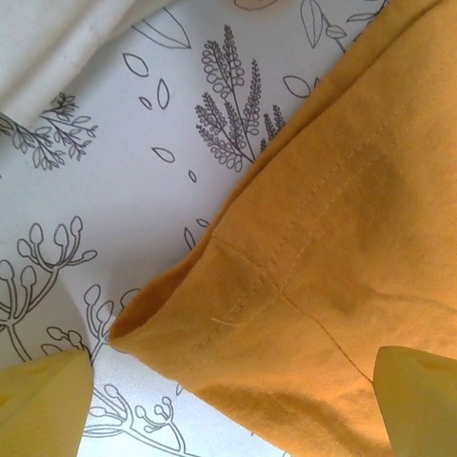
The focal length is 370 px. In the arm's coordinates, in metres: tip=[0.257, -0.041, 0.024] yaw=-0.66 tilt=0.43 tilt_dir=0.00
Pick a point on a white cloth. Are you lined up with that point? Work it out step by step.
White cloth: at (1, 56)
Going straight down, the gripper lands at: (222, 349)
Gap right in the image ≈ -0.041 m
Gap up in the image ≈ 0.068 m
Image right, in the arm's axes = (cos(yaw), sin(yaw)) = (cos(-0.66), sin(-0.66)) = (0.790, -0.613)
Image up, in the arm's axes = (-sin(yaw), cos(yaw)) = (0.613, 0.790)
Move = gap right * image right + gap up * image up = -0.041 * (0.790, -0.613) + 0.068 * (0.613, 0.790) = (0.009, 0.079) m
Goal = tip + move = (0.257, -0.041) + (0.009, 0.079) = (0.266, 0.038) m
Distance to move = sqrt(0.009^2 + 0.079^2) = 0.080 m
Lined up (within 0.02 m)? 0.080 >= 0.02, so no
